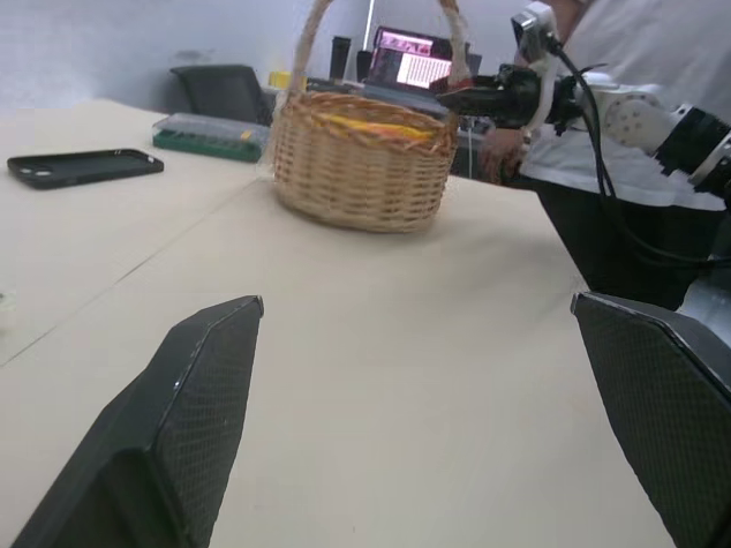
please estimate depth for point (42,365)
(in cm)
I'd estimate 24.0 cm.
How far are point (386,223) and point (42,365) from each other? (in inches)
The distance is about 12.4 in.
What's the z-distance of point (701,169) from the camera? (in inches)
Roughly 16.8 in from the viewpoint.
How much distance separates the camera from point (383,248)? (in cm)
It's 43.9 cm away.
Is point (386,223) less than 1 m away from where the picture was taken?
yep
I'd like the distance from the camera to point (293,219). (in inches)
The camera is 18.1 in from point (293,219).
